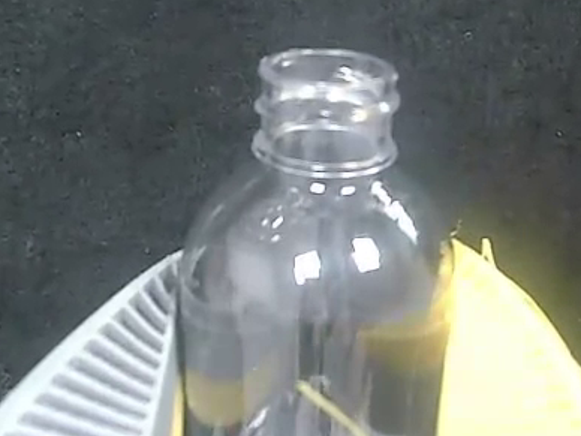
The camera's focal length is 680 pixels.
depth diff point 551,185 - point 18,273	3.3 cm
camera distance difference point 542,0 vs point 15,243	3.4 cm
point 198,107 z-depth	19.5 cm
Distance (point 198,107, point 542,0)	12.1 cm
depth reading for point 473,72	21.4 cm
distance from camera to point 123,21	19.2 cm
